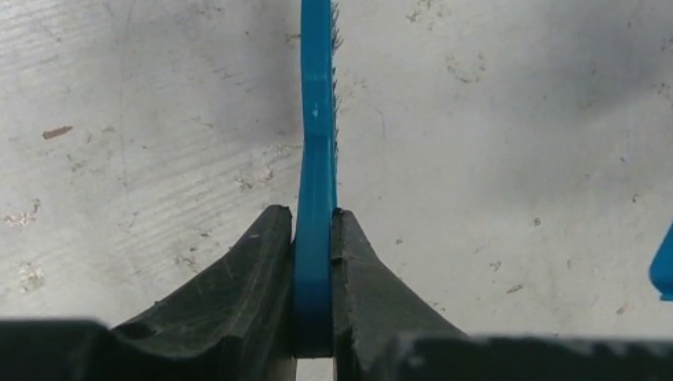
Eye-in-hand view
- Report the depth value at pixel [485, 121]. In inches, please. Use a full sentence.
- In camera coordinates, pixel [485, 121] has a depth of 13.3 inches.
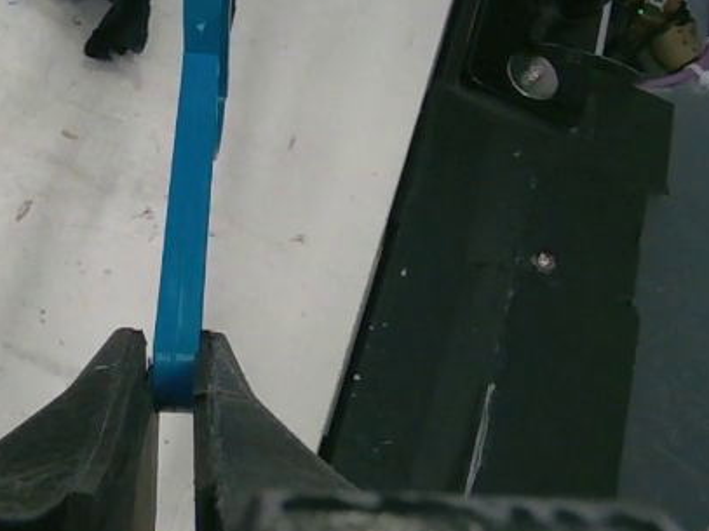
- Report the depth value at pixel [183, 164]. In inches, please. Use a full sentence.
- In camera coordinates, pixel [183, 164] has a depth of 5.7 inches.
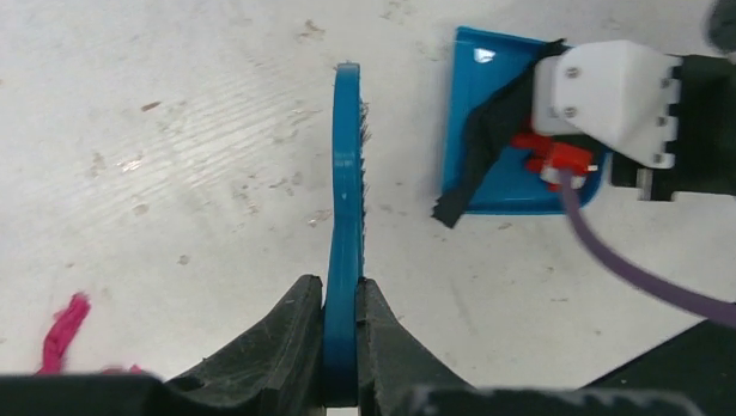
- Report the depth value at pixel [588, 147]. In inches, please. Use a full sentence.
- In camera coordinates, pixel [588, 147] has a depth of 10.5 inches.
